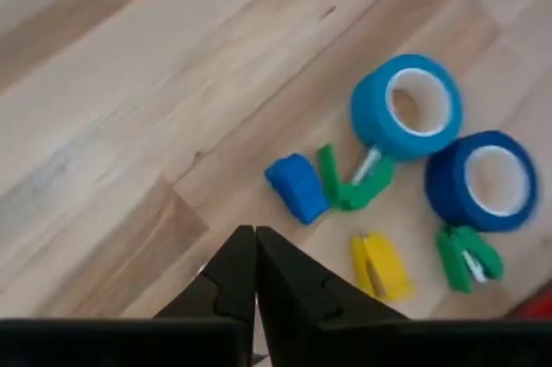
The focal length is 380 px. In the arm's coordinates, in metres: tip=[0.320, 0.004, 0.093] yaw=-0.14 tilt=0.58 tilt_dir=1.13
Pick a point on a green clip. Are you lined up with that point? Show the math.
Green clip: at (459, 240)
Going straight down, the gripper lands at: (203, 247)
Offset right in the picture ≈ 0.154 m
Offset up in the picture ≈ 0.005 m
Picture right, in the arm's axes = (cos(yaw), sin(yaw)) = (cos(-0.14), sin(-0.14)) = (0.990, -0.140)
Picture up, in the arm's axes = (-sin(yaw), cos(yaw)) = (0.140, 0.990)
Move = offset right × picture right + offset up × picture up = 0.154 × (0.990, -0.140) + 0.005 × (0.140, 0.990) = (0.153, -0.017) m
Goal = tip + move = (0.320, 0.004) + (0.153, -0.017) = (0.473, -0.013) m
Distance to move = √(0.153² + (-0.017)²) = 0.154 m
Lined up (within 0.02 m)? 0.154 ≥ 0.02, so no
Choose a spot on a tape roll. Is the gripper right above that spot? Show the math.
Tape roll: at (480, 178)
Going straight down, the gripper lands at: (203, 247)
Offset right in the picture ≈ 0.165 m
Offset up in the picture ≈ 0.041 m
Picture right, in the arm's axes = (cos(yaw), sin(yaw)) = (cos(-0.14), sin(-0.14)) = (0.990, -0.140)
Picture up, in the arm's axes = (-sin(yaw), cos(yaw)) = (0.140, 0.990)
Move = offset right × picture right + offset up × picture up = 0.165 × (0.990, -0.140) + 0.041 × (0.140, 0.990) = (0.169, 0.017) m
Goal = tip + move = (0.320, 0.004) + (0.169, 0.017) = (0.489, 0.021) m
Distance to move = √(0.169² + 0.017²) = 0.170 m
Lined up (within 0.02 m)? 0.170 ≥ 0.02, so no
